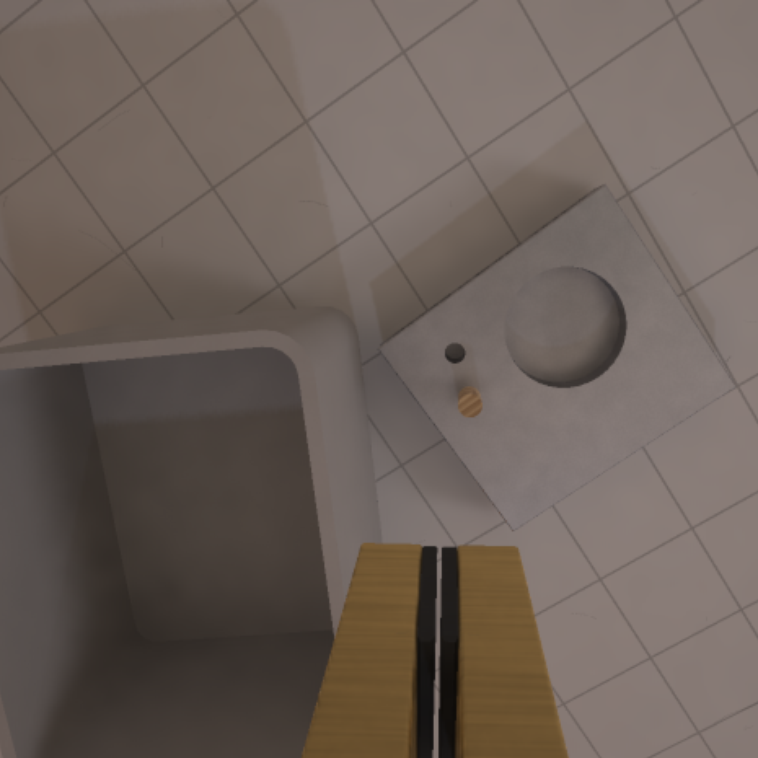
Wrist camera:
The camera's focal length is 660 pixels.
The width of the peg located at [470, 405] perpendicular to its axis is 0.7 cm.
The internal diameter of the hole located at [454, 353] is 0.7 cm.
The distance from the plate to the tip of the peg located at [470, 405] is 1.1 cm.
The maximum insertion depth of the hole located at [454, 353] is 0.9 cm.
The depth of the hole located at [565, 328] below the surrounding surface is 0.9 cm.
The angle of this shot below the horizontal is 77 deg.
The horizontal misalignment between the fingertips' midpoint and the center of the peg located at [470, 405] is 1.1 cm.
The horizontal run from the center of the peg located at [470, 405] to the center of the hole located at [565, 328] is 3.7 cm.
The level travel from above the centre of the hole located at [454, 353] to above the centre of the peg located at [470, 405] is 1.5 cm.
